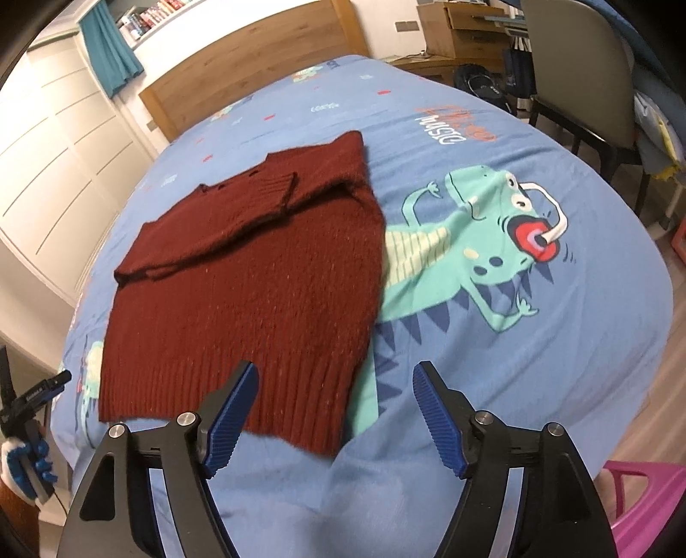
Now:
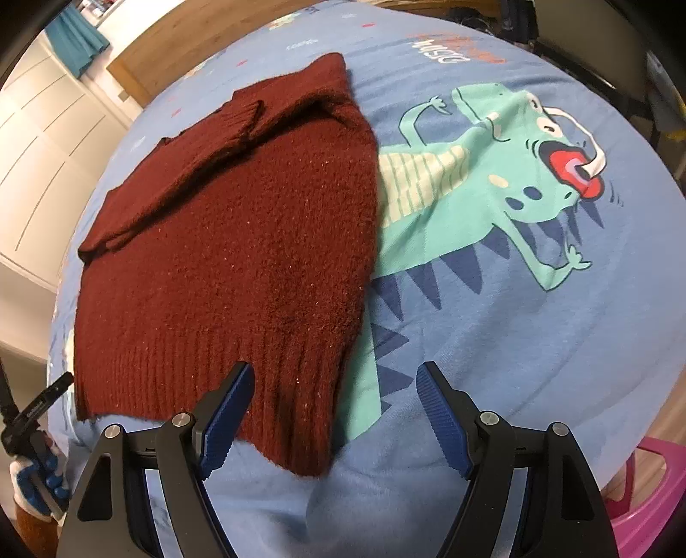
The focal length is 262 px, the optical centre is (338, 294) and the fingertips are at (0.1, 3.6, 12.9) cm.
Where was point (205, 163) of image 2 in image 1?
[251, 223]
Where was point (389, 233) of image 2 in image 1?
[389, 292]
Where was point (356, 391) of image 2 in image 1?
[361, 397]
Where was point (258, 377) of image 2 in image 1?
[292, 384]
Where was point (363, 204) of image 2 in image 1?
[372, 272]
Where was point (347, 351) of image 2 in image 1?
[357, 368]
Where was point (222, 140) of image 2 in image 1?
[265, 206]
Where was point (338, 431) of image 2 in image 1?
[347, 426]
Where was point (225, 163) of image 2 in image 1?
[267, 225]
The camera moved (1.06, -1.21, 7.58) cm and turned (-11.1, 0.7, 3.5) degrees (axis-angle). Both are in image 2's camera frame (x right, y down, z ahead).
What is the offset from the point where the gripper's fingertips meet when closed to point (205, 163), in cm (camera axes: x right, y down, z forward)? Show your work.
In image 1: (251, 223)
Lens distortion: too large to triangulate
Depth by eye ≈ 21.1 cm
Right of the camera ≈ -13.2 cm
Down from the camera ≈ -12.9 cm
From the fingertips = (right, down, depth) - fingertips = (-13.2, -12.9, 21.1) - (0.1, 3.6, 12.9) = (-13.3, -16.5, 8.2) cm
If I closed now, would that point be between the fingertips? no
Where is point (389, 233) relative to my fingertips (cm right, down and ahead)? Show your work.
In image 1: (389, 292)
Lens distortion: small
Without the rotation = (389, 292) rotated by (11.1, -0.7, -3.5) degrees = (385, 238)
Shift in y = 238 - 233 = 5 px, too small to triangulate
Depth by eye ≈ 15.8 cm
Right of the camera ≈ 3.2 cm
Down from the camera ≈ -3.8 cm
From the fingertips = (right, down, depth) - fingertips = (3.2, -3.8, 15.8) - (0.1, 3.6, 12.9) = (3.1, -7.4, 2.9) cm
If I closed now, would that point be between the fingertips? no
